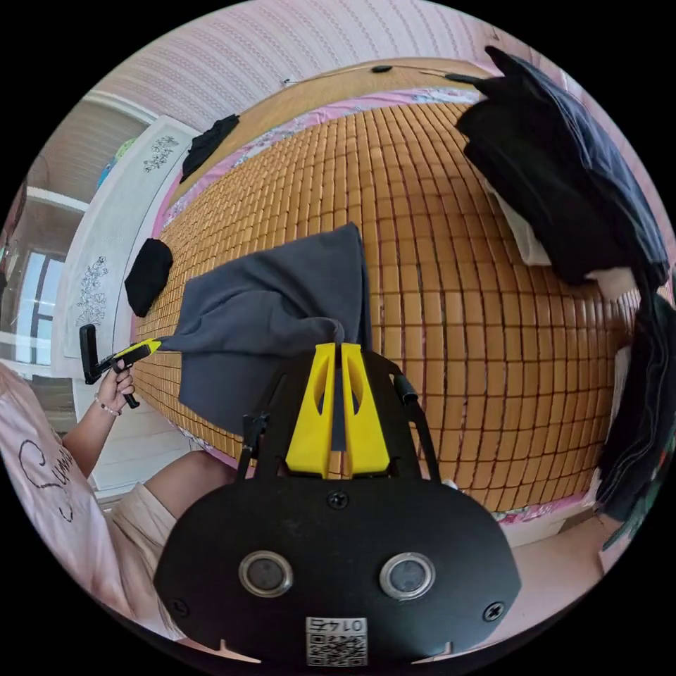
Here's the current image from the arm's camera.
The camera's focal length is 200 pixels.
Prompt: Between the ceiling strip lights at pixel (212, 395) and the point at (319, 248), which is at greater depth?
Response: No ceiling strip lights in view

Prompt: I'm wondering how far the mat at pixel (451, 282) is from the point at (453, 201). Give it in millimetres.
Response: 124mm

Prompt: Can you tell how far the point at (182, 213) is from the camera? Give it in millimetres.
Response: 554mm

